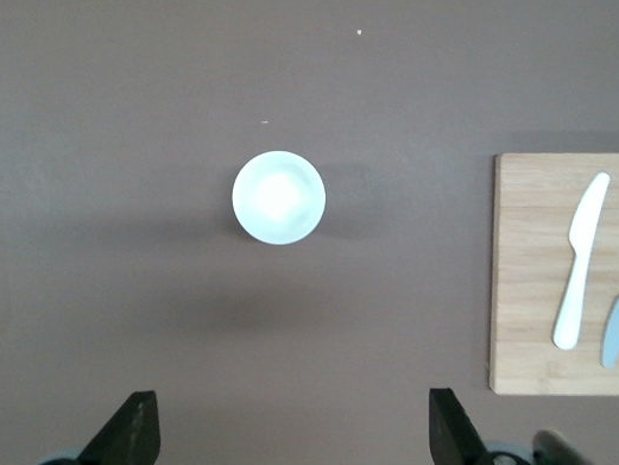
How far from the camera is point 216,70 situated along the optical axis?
1.485 ft

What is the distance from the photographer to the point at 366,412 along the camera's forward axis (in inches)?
18.44

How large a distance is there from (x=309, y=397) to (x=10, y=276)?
0.33m

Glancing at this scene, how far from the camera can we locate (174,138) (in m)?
0.46

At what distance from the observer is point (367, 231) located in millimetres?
457

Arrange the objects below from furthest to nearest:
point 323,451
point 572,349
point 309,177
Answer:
point 323,451 → point 572,349 → point 309,177

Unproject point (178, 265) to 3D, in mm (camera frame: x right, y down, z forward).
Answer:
(-131, 33, 468)

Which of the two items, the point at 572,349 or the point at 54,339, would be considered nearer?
the point at 572,349

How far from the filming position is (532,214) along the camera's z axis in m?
0.43

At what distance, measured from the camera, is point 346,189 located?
0.46 meters

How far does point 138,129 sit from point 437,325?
358mm

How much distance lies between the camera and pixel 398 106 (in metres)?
0.45

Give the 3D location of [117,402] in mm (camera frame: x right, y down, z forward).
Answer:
(-199, 176, 480)

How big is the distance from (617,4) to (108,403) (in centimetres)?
64.5

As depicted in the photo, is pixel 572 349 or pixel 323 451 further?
pixel 323 451

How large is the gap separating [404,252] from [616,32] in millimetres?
296

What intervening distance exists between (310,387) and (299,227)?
17.5cm

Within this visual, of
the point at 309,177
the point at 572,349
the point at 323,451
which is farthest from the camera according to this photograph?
the point at 323,451

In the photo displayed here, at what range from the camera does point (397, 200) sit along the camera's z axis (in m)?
0.45

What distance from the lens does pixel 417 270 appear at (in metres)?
0.46

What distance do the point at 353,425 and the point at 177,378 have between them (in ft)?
0.61

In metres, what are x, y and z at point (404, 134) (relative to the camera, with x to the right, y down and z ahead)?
(0.094, -0.096, 0.448)
